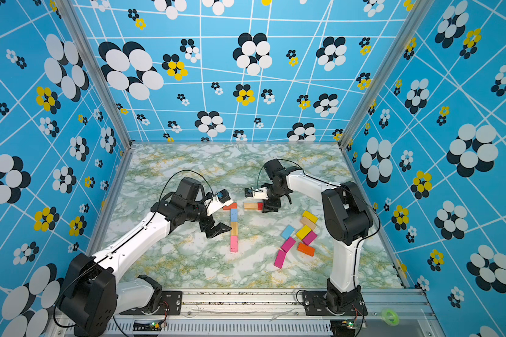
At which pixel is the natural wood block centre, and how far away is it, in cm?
(248, 205), 97.6 cm
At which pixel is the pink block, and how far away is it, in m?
(233, 240), 0.885 m
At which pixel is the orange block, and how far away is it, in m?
(301, 247), 0.879 m
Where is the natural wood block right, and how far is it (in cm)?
(304, 221), 93.3 cm
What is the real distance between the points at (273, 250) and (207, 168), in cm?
48.3
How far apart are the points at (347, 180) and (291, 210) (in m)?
0.335
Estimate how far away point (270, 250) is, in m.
0.868
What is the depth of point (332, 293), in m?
0.662
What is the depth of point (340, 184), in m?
0.579
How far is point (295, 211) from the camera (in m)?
0.970
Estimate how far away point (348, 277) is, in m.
0.611
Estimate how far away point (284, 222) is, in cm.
93.9
